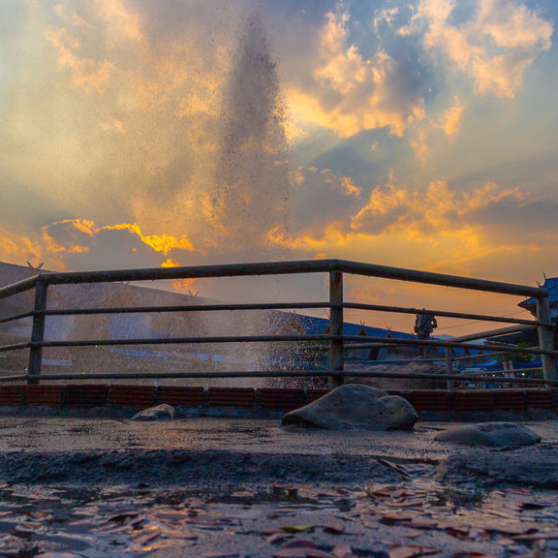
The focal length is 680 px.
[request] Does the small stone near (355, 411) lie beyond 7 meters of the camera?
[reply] no
